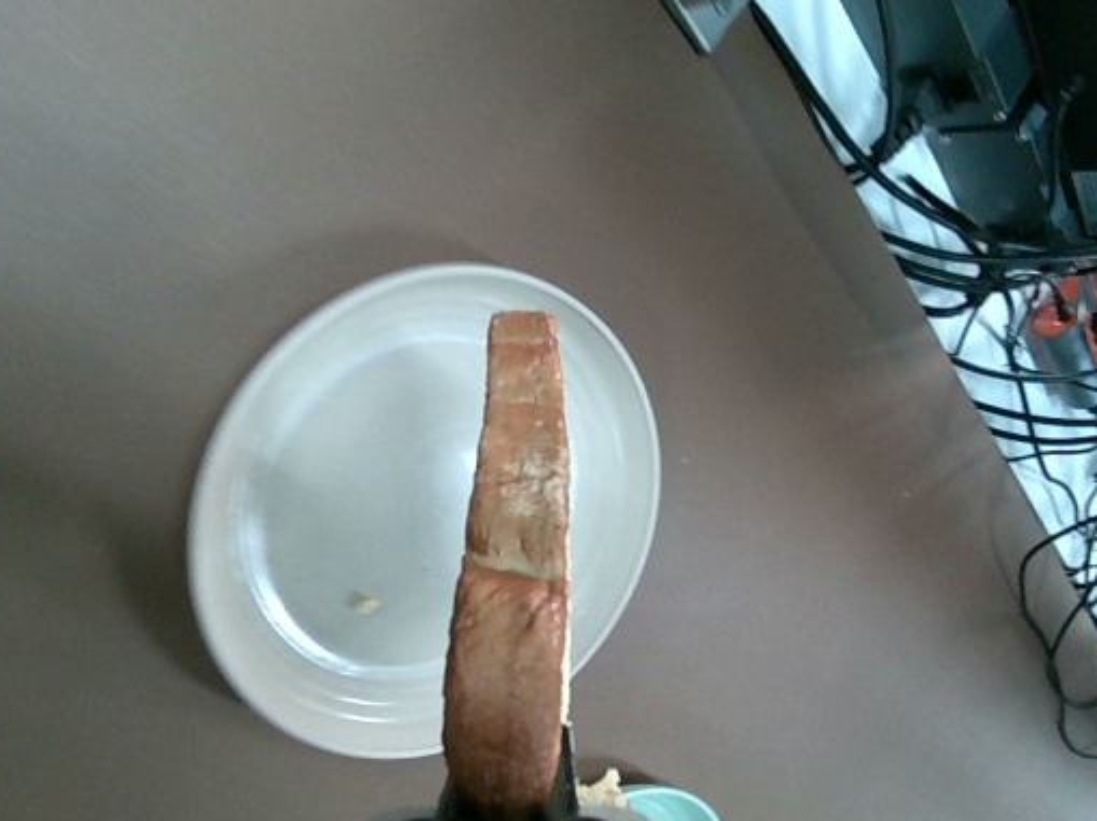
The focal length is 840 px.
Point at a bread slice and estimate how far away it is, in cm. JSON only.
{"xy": [509, 625], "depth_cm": 12.2}
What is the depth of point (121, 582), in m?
0.287
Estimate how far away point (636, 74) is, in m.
0.357
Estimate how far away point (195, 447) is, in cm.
29.0
